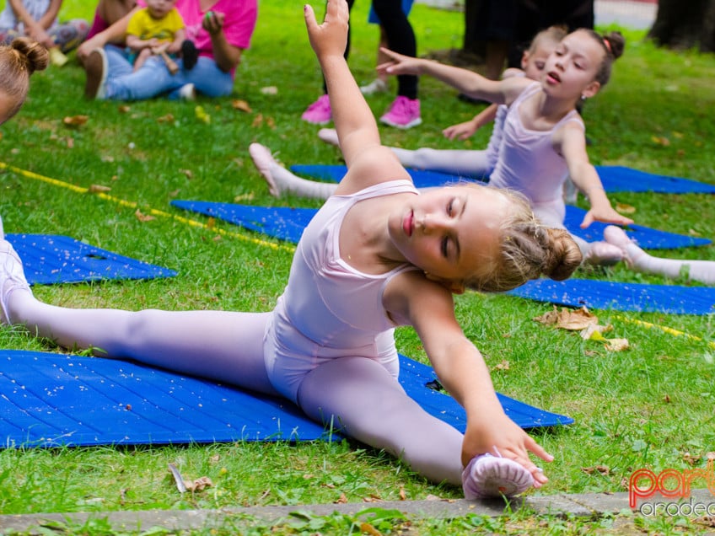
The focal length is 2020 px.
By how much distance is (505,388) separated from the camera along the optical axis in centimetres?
706

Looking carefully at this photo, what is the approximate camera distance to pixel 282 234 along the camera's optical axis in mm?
10345

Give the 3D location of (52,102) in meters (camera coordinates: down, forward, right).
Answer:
(-1.31, 15.96, -2.40)

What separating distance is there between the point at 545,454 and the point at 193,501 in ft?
2.75

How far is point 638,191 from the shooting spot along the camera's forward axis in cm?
1476

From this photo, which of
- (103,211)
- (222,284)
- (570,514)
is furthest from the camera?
(103,211)

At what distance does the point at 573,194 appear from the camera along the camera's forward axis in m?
13.9

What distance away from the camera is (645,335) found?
330 inches

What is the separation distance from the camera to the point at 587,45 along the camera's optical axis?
36.9ft

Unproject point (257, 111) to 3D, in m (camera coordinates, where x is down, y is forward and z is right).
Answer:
(-1.36, 17.57, -0.87)

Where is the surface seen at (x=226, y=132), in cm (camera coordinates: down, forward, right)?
(-103, 1535, -100)

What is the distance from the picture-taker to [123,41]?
725 inches

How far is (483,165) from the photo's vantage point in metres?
13.1

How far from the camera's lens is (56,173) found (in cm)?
1225

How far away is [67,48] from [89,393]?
15328mm

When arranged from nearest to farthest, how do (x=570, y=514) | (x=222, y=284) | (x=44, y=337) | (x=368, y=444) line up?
(x=570, y=514) < (x=368, y=444) < (x=44, y=337) < (x=222, y=284)

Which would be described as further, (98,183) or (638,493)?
(98,183)

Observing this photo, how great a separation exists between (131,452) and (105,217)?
5.28m

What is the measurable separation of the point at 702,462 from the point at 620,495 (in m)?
0.87

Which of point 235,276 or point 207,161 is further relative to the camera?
point 207,161

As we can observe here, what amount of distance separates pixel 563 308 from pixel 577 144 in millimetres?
2071

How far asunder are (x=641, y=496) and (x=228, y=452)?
112 cm

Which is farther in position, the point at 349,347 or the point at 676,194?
the point at 676,194
